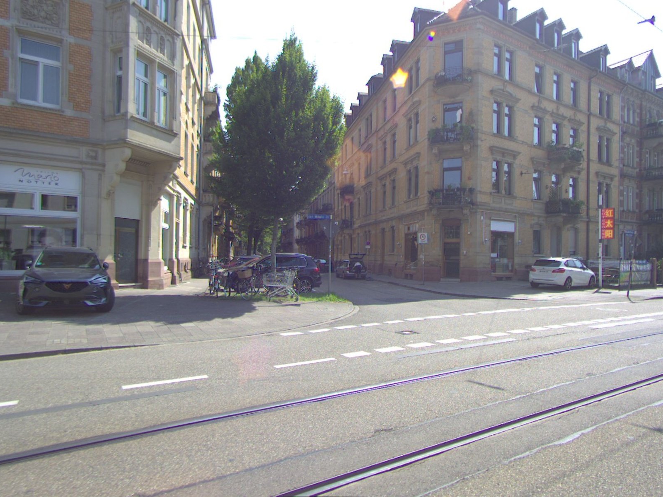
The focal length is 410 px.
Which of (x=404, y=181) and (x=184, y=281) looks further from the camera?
(x=404, y=181)

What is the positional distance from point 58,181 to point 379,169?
26.4 m

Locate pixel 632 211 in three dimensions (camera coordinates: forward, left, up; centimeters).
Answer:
(3689, -2653, 319)

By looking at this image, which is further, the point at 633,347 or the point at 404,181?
the point at 404,181

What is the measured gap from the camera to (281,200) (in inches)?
554

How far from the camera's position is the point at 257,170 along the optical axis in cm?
1309

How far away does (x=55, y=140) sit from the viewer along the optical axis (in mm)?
13328

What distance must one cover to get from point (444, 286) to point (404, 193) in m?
10.9

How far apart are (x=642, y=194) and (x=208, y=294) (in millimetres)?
41638

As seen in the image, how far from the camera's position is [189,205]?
2552 centimetres

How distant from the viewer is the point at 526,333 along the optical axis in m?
7.88

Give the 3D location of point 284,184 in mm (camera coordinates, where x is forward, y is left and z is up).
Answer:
(13464, 1579, 2030)

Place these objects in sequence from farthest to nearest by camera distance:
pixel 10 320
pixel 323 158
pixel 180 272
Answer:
1. pixel 180 272
2. pixel 323 158
3. pixel 10 320

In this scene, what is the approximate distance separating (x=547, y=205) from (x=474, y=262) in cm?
857

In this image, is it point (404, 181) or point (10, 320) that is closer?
point (10, 320)

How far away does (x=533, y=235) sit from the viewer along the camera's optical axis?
29.8m

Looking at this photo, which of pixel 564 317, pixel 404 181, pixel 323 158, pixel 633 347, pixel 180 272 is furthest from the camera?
pixel 404 181

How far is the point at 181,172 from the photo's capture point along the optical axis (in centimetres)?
2286

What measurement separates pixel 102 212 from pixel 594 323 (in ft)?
49.5

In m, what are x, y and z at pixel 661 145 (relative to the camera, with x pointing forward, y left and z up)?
(38.97, -30.63, 9.21)

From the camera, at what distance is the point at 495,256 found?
26.9 meters

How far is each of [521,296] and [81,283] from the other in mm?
15356

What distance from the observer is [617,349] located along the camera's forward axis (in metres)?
6.62
